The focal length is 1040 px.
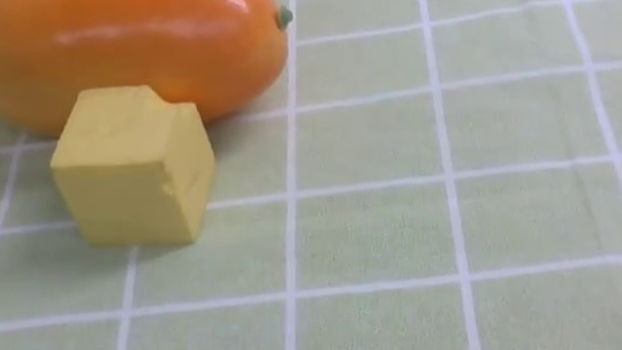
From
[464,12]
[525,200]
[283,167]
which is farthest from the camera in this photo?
[464,12]

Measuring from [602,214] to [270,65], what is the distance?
10.6 centimetres

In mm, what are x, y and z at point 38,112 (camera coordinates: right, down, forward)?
(-84, -19, 318)

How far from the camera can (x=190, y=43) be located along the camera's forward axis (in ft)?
0.986

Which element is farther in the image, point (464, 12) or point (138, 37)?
point (464, 12)

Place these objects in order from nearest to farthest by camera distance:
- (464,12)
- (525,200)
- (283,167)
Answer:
(525,200)
(283,167)
(464,12)

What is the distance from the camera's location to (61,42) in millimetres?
304

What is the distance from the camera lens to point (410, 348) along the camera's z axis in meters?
0.256

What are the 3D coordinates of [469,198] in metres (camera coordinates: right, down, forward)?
(0.043, 0.007, 0.288)

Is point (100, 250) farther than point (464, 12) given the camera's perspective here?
No

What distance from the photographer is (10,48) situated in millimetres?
310

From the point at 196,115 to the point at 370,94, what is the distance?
59 millimetres

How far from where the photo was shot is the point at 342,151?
1.023 feet

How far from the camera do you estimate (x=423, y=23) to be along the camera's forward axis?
1.149 feet

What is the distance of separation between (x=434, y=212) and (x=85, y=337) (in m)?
0.100

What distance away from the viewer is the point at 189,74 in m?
0.303

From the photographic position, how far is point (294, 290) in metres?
0.275

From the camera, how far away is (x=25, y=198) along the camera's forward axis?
1.051 feet

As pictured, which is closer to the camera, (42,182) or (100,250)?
(100,250)

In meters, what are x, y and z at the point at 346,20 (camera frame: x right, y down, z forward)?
(0.012, -0.053, 0.359)

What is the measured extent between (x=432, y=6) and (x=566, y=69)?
56mm

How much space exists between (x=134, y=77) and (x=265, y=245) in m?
0.063
